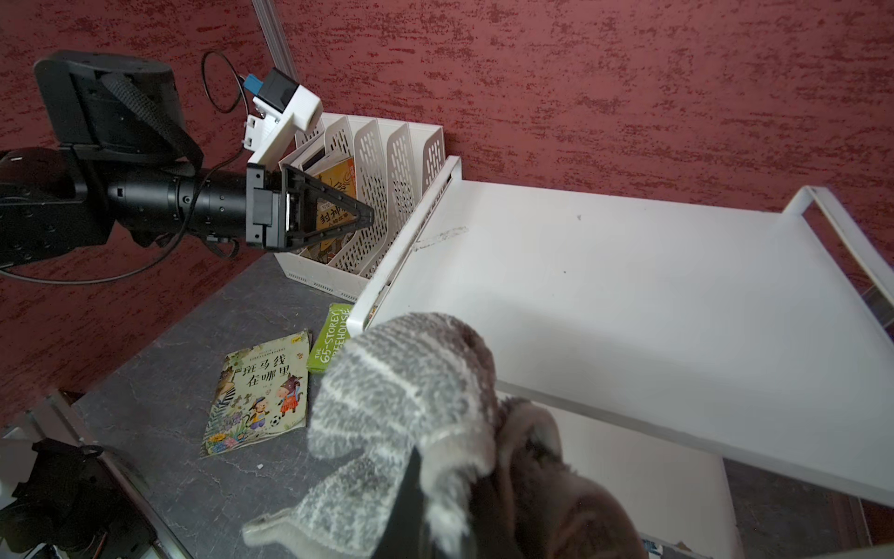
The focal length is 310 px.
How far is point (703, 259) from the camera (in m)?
0.227
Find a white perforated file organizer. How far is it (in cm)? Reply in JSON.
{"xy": [396, 150], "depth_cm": 63.1}
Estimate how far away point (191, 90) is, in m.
0.651
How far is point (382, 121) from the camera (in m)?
0.673
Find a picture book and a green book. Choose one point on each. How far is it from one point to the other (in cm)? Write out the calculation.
Picture book: pixel (259, 406), depth: about 54.5 cm
Green book: pixel (333, 336), depth: about 59.9 cm
Offset across the image: about 15.2 cm
Depth offset = 59.9 - 54.5 = 5.4 cm
Distance = sqrt(offset across the image^2 + depth offset^2) = sqrt(15.2^2 + 5.4^2) = 16.1 cm
